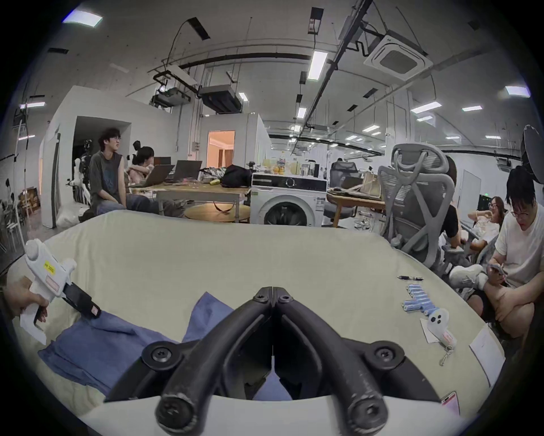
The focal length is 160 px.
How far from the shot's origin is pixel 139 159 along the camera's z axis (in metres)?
1.50

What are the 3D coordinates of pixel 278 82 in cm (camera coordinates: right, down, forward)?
(28.7, -600.9, 547.8)

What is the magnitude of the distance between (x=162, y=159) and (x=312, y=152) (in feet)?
21.67

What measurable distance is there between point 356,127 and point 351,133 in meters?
0.47

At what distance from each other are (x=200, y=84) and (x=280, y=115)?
4.44m

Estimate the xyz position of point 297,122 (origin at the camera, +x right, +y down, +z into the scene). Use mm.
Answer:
(1364, -4992, 7439)

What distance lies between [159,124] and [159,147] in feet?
2.78

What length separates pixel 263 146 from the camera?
7.03m

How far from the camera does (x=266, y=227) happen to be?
0.90m

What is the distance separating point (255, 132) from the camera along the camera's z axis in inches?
219.86

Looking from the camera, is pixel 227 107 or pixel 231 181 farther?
pixel 227 107

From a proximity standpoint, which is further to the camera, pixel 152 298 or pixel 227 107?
pixel 227 107

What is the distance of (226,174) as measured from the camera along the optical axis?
1.16m

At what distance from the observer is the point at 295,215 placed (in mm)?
1281

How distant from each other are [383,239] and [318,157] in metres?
7.61

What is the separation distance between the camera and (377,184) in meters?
1.14

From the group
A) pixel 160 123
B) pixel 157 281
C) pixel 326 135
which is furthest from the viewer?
pixel 326 135

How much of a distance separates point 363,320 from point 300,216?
3.366ft

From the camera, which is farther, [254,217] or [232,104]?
[232,104]

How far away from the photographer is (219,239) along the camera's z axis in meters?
0.69

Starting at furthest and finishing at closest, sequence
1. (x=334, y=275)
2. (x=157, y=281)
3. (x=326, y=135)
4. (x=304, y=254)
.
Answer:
(x=326, y=135), (x=304, y=254), (x=334, y=275), (x=157, y=281)

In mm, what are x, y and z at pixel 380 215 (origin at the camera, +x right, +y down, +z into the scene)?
(2949, -87, 3723)

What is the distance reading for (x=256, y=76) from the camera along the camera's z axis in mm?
5024
